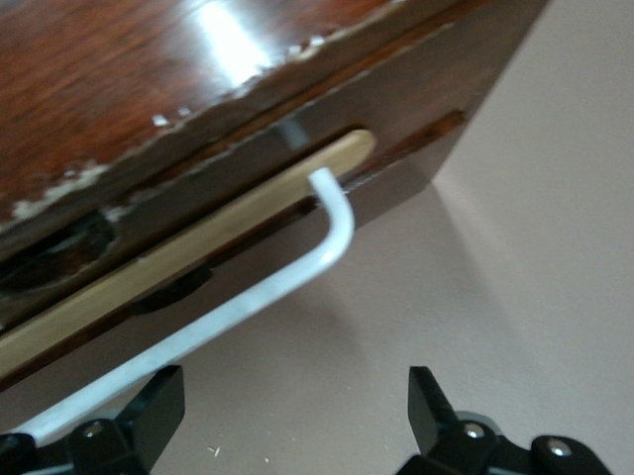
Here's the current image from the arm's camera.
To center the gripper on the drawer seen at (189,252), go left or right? left
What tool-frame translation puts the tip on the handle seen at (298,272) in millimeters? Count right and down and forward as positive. (+3, -55, -30)
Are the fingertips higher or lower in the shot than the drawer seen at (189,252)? lower
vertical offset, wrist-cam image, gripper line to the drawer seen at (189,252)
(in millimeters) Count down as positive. -60
